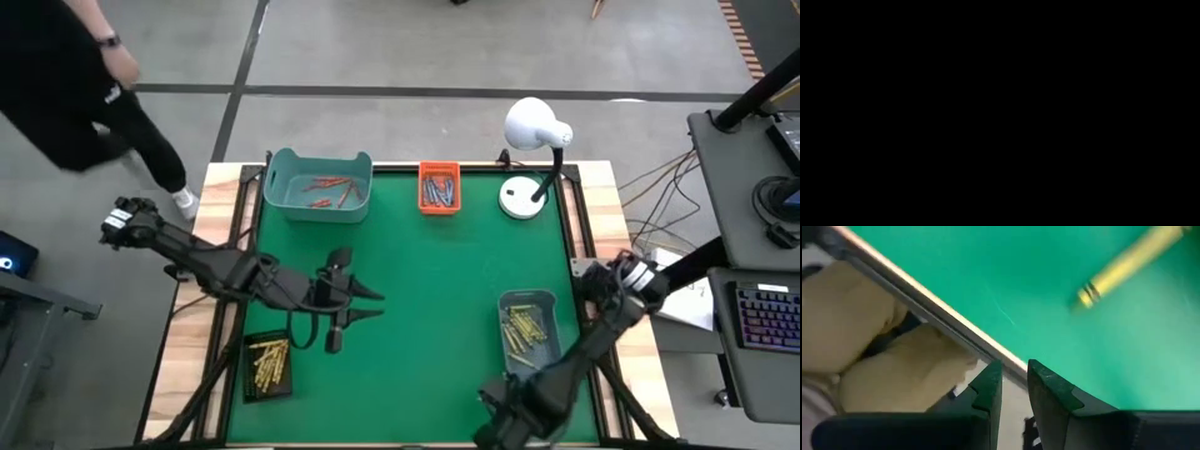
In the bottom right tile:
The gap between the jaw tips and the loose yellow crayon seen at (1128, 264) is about 10 cm.
